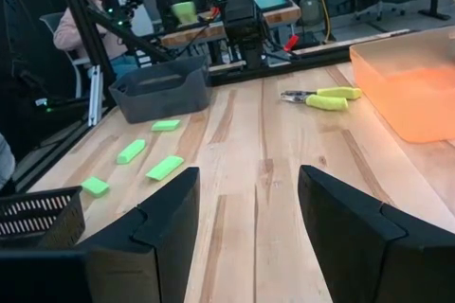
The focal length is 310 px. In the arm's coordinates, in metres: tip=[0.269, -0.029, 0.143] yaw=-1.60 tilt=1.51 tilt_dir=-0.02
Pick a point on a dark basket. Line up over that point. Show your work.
Dark basket: at (36, 219)
Spot straight below the gripper: below the picture
Error right in the picture ≈ -0.274 m
Error up in the picture ≈ 0.201 m
Picture right, in the arm's axes = (cos(yaw), sin(yaw)) = (cos(-1.60), sin(-1.60)) = (-0.029, -1.000)
Picture up, in the arm's axes = (-sin(yaw), cos(yaw)) = (1.000, -0.029)
Move = error right · picture right + error up · picture up = -0.274 · (-0.029, -1.000) + 0.201 · (1.000, -0.029) = (0.209, 0.268) m
New position = tip + move = (0.269, -0.029) + (0.209, 0.268) = (0.478, 0.239) m
Distance to move = √(0.209² + 0.268²) = 0.340 m
Lined up to begin with (within 0.02 m)? 0.340 ≥ 0.02, so no
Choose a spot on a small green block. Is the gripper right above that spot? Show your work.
Small green block: at (93, 185)
Spot straight below the gripper: below the picture
Error right in the picture ≈ -0.235 m
Error up in the picture ≈ 0.273 m
Picture right, in the arm's axes = (cos(yaw), sin(yaw)) = (cos(-1.60), sin(-1.60)) = (-0.029, -1.000)
Picture up, in the arm's axes = (-sin(yaw), cos(yaw)) = (1.000, -0.029)
Move = error right · picture right + error up · picture up = -0.235 · (-0.029, -1.000) + 0.273 · (1.000, -0.029) = (0.280, 0.227) m
New position = tip + move = (0.269, -0.029) + (0.280, 0.227) = (0.549, 0.198) m
Distance to move = √(0.280² + 0.227²) = 0.360 m
Lined up (within 0.02 m)? 0.360 ≥ 0.02, so no
